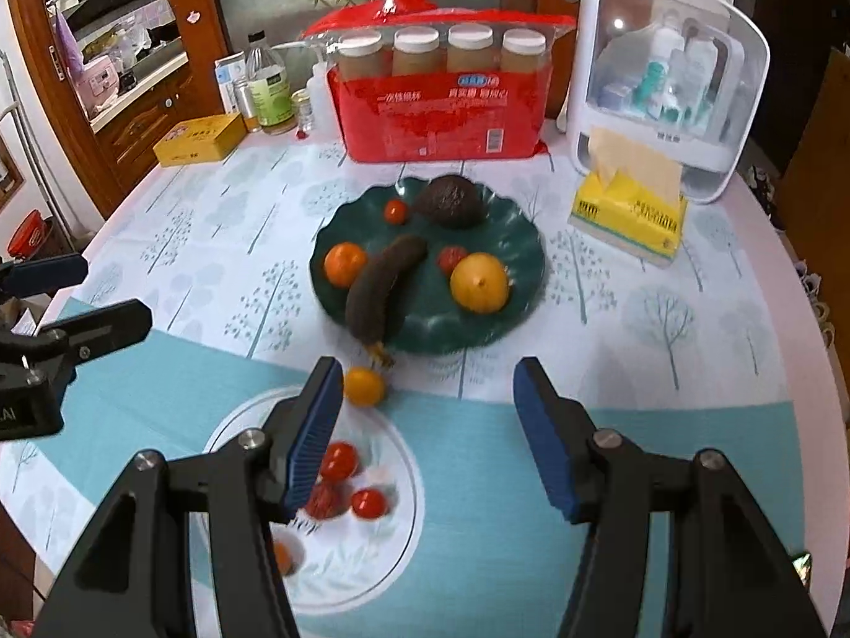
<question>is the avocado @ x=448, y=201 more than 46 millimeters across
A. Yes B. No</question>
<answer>A</answer>
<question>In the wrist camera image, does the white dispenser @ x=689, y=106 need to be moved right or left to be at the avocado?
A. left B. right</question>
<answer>A</answer>
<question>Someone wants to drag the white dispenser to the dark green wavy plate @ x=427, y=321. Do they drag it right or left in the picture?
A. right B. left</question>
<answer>B</answer>
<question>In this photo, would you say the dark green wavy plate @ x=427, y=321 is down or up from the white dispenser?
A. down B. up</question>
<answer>A</answer>
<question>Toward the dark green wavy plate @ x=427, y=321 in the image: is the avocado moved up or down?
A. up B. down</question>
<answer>B</answer>
